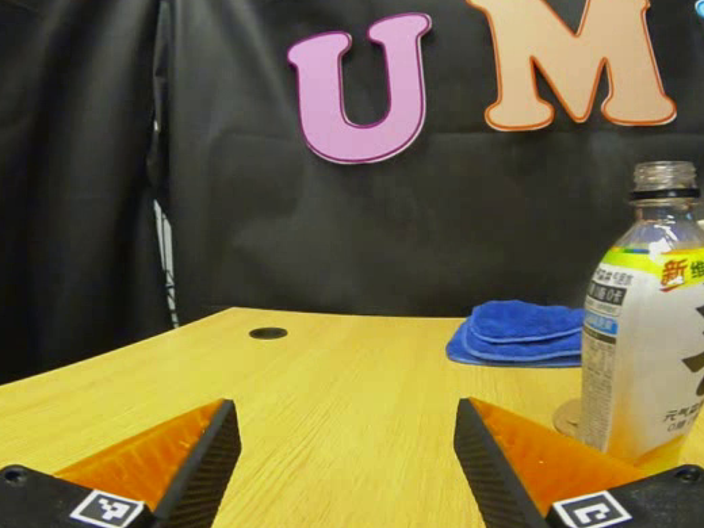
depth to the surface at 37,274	74 cm
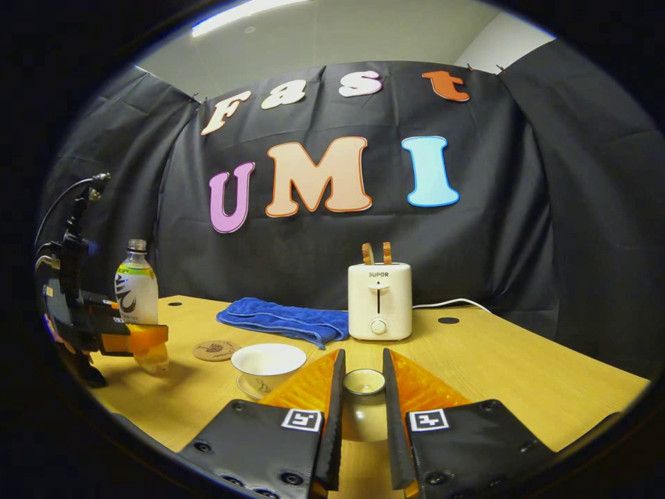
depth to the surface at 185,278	88 cm
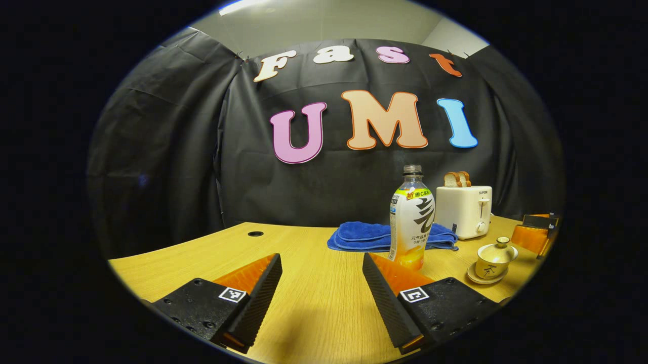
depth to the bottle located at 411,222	20 cm
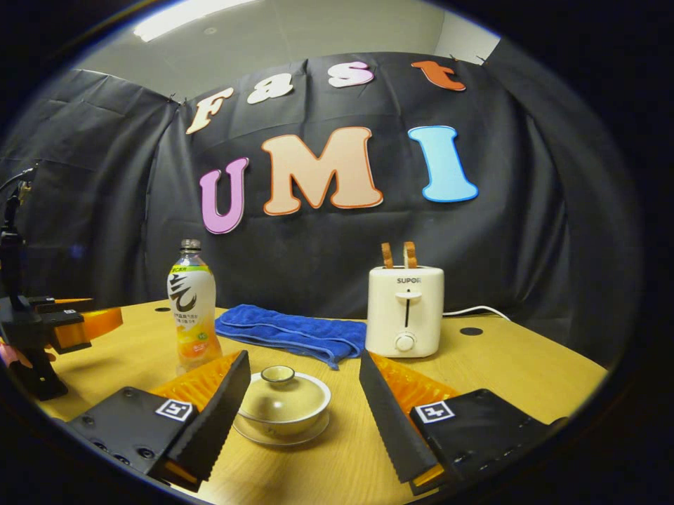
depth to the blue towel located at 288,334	41 cm
